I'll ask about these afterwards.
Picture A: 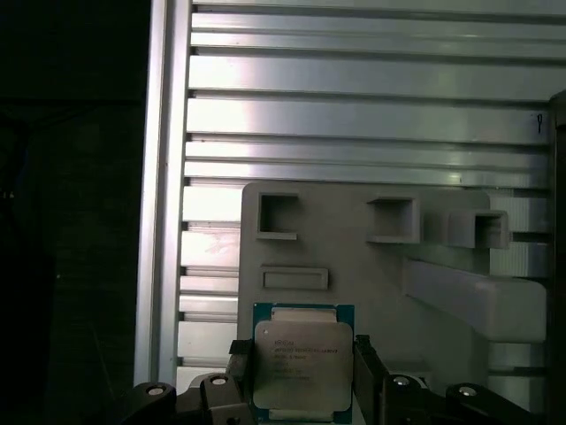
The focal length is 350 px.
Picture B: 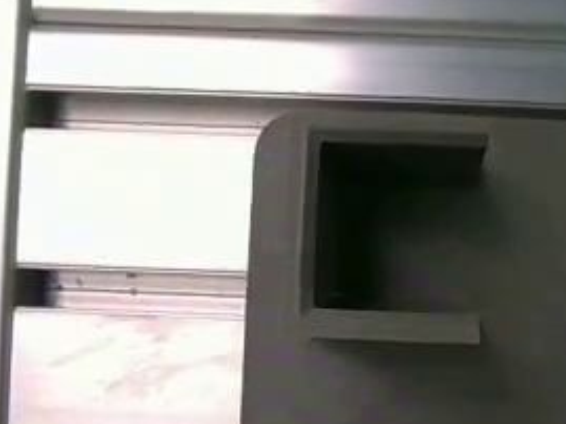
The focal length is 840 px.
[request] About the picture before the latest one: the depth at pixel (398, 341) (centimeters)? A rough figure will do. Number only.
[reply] 30
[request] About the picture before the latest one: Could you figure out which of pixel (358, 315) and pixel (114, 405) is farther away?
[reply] pixel (358, 315)
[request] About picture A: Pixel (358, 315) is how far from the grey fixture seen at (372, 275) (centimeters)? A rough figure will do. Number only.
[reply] 4
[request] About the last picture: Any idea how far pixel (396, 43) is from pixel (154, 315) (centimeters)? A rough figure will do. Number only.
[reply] 8
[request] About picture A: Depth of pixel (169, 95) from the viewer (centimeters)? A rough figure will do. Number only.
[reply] 32
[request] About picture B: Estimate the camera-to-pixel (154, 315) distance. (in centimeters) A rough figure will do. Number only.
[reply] 19
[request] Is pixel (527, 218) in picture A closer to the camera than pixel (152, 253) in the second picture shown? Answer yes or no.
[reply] no
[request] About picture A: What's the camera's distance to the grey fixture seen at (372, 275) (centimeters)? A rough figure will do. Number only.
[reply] 30
